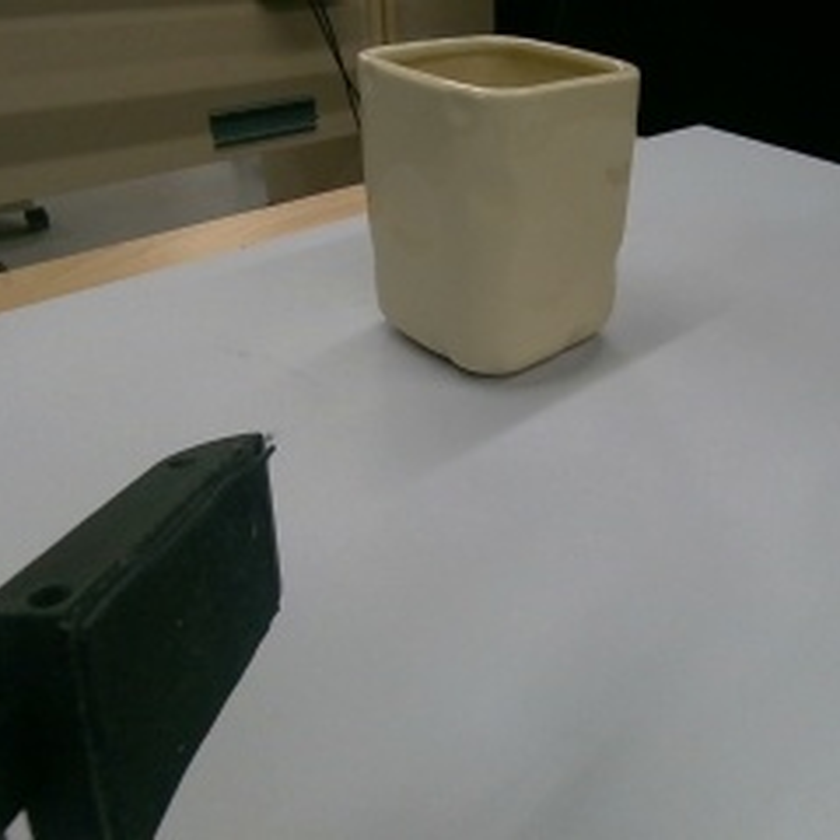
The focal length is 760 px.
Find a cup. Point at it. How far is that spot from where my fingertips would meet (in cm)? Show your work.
Where the fingertips would meet: at (598, 470), depth ≈ 11.4 cm
Cup: at (502, 197), depth ≈ 24.9 cm
Forward = object depth - fingertip depth = 24.9 - 11.4 = 13.5 cm
Right of the fingertips ≈ -2.0 cm
Down from the fingertips ≈ -8.0 cm
Total distance = √(forward² + right² + down²) = √(13.5² + (-2.0)² + (-8.0)²) = 15.8 cm
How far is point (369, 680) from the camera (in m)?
0.187
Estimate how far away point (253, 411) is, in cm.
27.6
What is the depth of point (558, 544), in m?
0.227
